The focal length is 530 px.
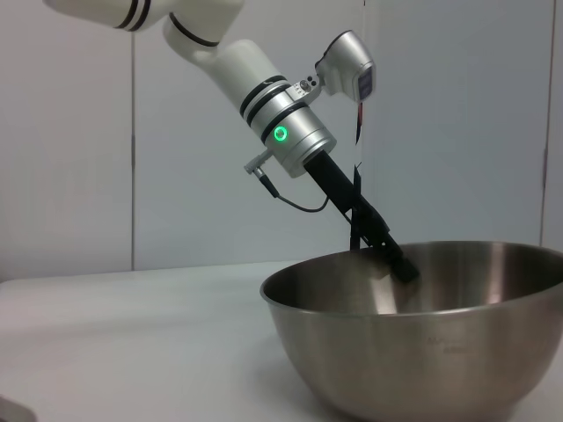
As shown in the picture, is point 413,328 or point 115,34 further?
point 115,34

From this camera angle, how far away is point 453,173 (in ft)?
2.77

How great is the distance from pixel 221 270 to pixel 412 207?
0.35 m

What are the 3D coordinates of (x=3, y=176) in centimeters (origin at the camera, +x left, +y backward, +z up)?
(41.8, -79.2, 5.3)

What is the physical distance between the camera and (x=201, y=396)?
0.44 meters

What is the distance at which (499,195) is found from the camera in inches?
30.04

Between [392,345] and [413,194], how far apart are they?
2.070ft

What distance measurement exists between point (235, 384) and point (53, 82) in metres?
0.57

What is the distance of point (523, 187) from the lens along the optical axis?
726mm

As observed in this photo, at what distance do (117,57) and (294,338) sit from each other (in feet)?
2.04

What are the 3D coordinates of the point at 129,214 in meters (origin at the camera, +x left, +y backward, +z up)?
(0.259, -0.879, -0.004)

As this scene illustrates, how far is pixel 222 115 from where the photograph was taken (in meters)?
0.92

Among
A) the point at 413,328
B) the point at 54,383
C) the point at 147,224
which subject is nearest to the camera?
the point at 413,328

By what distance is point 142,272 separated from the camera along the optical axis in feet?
2.89

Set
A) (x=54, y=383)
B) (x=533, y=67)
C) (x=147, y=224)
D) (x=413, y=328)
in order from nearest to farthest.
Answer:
1. (x=413, y=328)
2. (x=54, y=383)
3. (x=533, y=67)
4. (x=147, y=224)

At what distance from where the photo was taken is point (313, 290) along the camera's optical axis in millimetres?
521

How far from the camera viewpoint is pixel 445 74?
842 mm

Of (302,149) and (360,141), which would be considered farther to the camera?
(360,141)

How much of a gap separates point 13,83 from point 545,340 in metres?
0.76

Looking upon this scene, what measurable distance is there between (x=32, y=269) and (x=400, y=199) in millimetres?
620

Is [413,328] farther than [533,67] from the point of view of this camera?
No

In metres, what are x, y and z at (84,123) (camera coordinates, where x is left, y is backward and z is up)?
(0.314, -0.829, 0.137)

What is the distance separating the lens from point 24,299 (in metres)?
0.71
